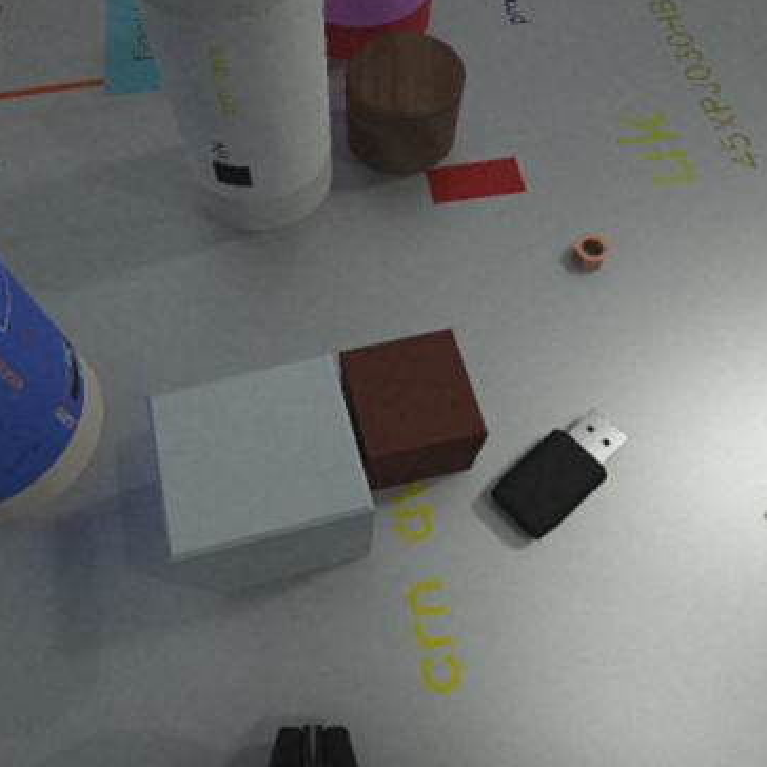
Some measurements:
(1) How should I move — left/right, up/down — so the gripper aims at the block at (260, 475) in cm?
Solution: 1.1 to the left / 6.4 up
(2) Where's the cylinder relative to you, gripper frame, all three ways in cm?
Solution: 2.8 to the right / 16.2 up / 7.3 forward
(3) Check the distance from my fingertips to the bottle at (243, 79). Use cm.
Solution: 16.0
(4) What's the depth of the plug in this frame in cm?
Solution: 17.3
